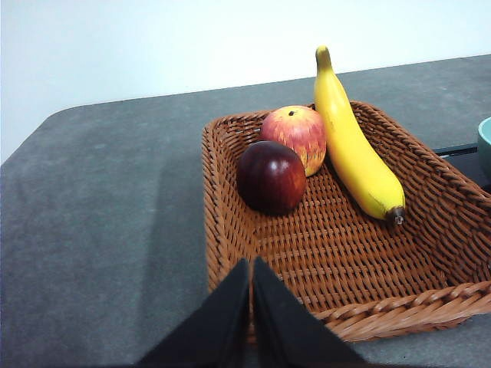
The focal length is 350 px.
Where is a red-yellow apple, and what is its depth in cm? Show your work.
Pixel: (295, 126)
Edges: (272, 112), (324, 154)
Size in the image = sqrt((324 - 272)^2 + (154 - 112)^2) = 67 px
Physical size ≈ 6.9 cm
Depth = focal length * physical size / size in the image = 350 * 6.9 / 67 = 36.0 cm
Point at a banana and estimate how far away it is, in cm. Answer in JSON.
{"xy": [370, 182], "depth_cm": 29.7}
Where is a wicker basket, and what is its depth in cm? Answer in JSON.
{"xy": [376, 279], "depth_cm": 25.4}
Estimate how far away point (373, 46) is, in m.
0.710
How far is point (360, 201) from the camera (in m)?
0.304
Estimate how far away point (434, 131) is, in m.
0.465
